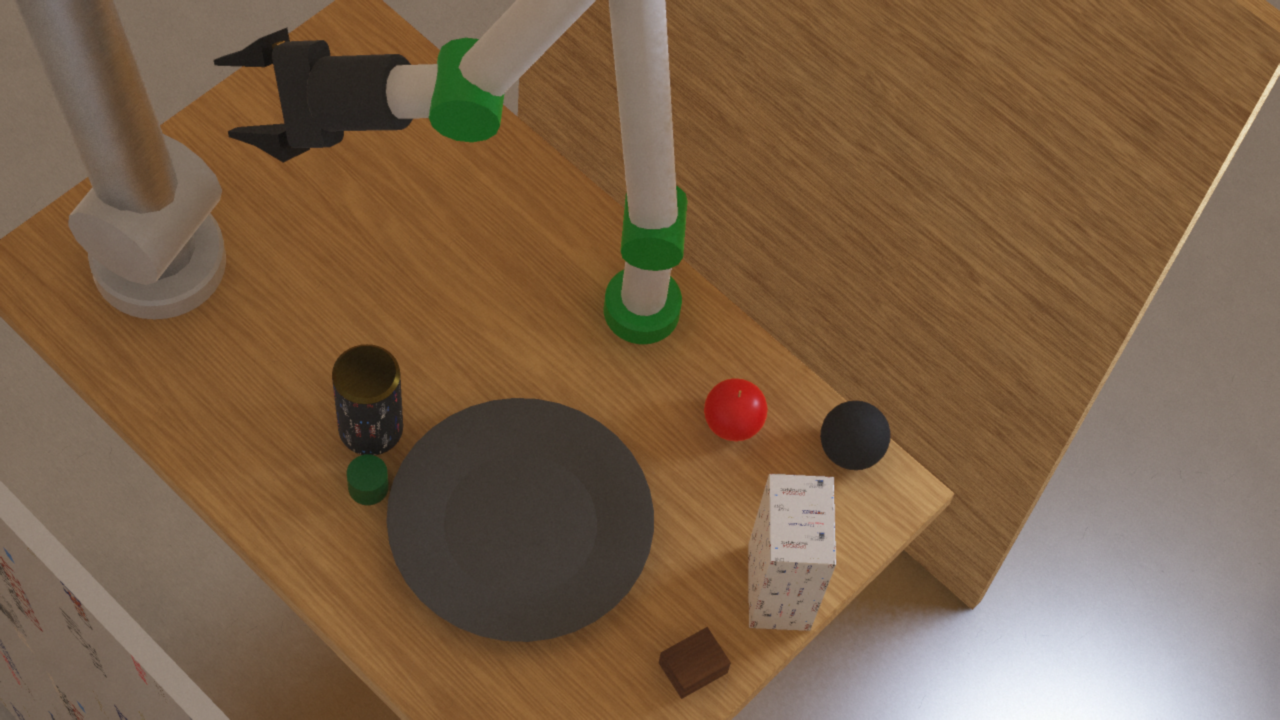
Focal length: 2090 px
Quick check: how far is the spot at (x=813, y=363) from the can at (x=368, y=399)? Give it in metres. 0.9 meters
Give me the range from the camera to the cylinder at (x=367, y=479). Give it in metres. 2.1 meters
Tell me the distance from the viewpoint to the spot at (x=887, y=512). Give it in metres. 2.1 meters
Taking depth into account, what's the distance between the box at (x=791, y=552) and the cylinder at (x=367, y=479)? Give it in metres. 0.4 meters
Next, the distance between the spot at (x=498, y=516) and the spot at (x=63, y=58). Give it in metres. 0.6 meters
